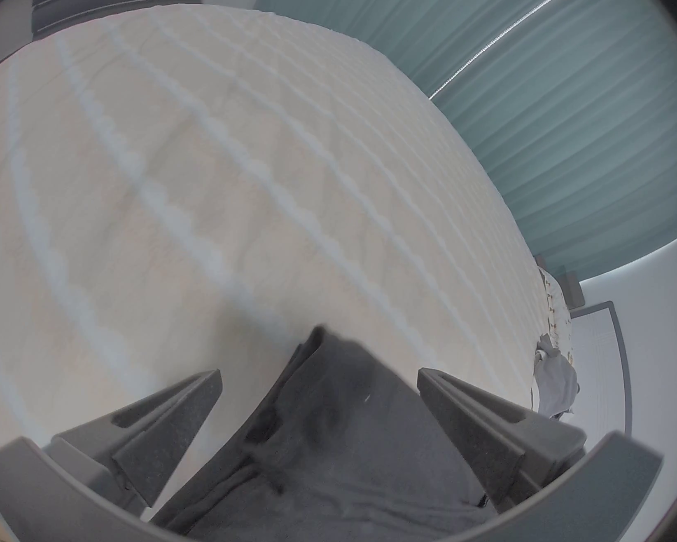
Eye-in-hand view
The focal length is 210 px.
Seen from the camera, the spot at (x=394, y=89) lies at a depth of 50 centimetres.
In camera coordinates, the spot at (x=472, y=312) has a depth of 28 centimetres.
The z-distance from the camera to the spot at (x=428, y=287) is 23 centimetres.
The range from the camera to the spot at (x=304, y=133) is 20 centimetres.
